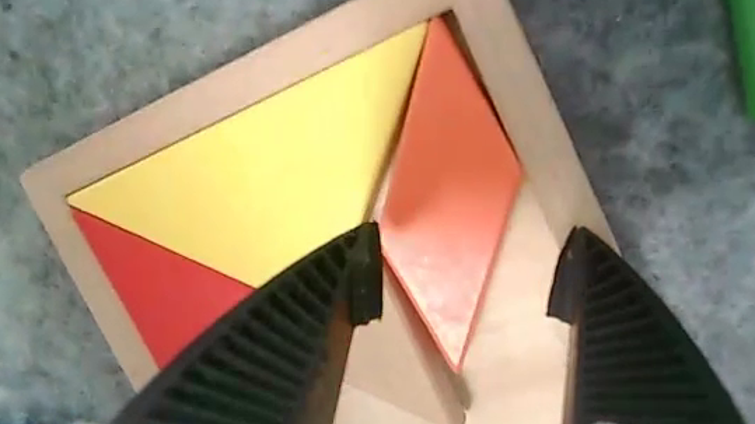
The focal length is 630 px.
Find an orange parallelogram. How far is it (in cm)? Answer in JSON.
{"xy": [453, 193], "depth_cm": 14.2}
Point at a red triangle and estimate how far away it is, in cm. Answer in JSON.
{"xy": [158, 293], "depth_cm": 16.2}
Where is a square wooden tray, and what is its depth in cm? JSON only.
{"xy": [250, 65], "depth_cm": 14.5}
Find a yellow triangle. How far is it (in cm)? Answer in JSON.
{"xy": [264, 167], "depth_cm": 15.0}
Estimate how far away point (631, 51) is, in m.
0.13
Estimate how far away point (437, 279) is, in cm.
14.8
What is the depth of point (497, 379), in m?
0.15
